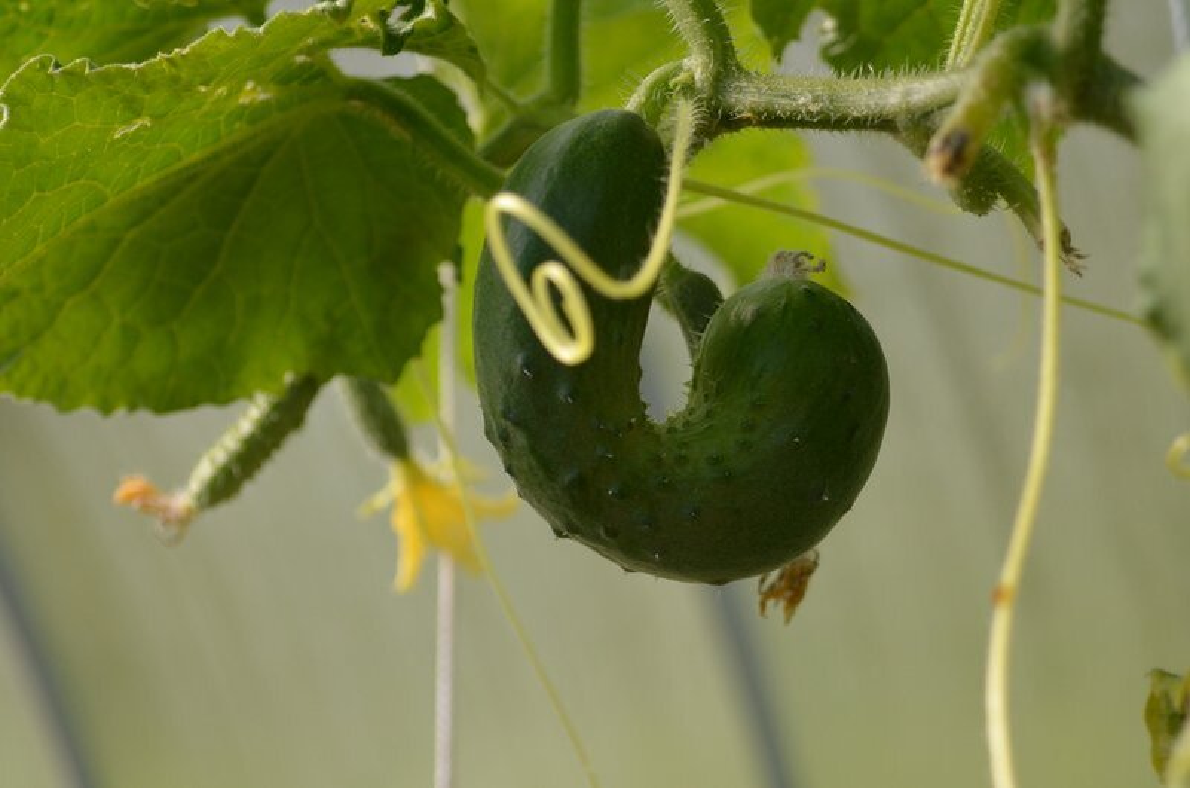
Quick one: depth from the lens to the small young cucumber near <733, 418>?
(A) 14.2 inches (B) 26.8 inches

(A)

